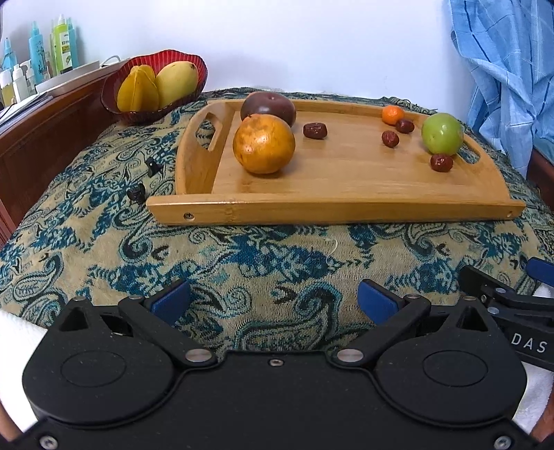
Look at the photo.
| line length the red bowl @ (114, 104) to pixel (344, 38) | 56 cm. |
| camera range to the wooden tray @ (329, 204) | 18 cm. |
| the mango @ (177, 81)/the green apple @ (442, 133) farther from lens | The mango. |
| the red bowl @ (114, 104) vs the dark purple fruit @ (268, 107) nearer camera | The dark purple fruit. |
